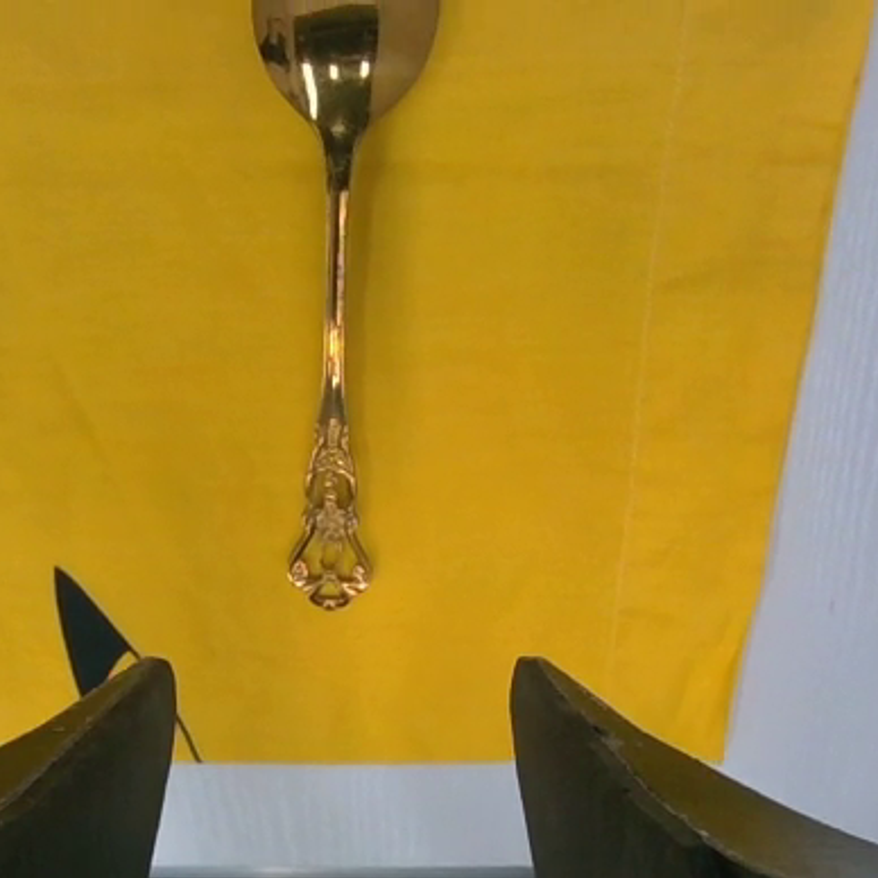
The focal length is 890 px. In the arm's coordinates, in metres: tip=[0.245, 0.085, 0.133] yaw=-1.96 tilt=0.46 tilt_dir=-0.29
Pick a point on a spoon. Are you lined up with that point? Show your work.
Spoon: pixel (340, 57)
Spot straight below the gripper: (366, 455)
Gap right in the picture ≈ -0.007 m
Gap up in the picture ≈ 0.101 m
Picture right, in the arm's axes = (cos(yaw), sin(yaw)) = (cos(-1.96), sin(-1.96)) = (-0.379, -0.925)
Picture up, in the arm's axes = (-sin(yaw), cos(yaw)) = (0.925, -0.379)
Move = gap right × picture right + gap up × picture up = -0.007 × (-0.379, -0.925) + 0.101 × (0.925, -0.379) = (0.096, -0.032) m
Target = tip + move = (0.245, 0.085) + (0.096, -0.032) = (0.341, 0.053) m
Length of the move = √(0.096² + (-0.032)²) = 0.101 m
Lined up (within 0.02 m)? 0.101 ≥ 0.02, so no
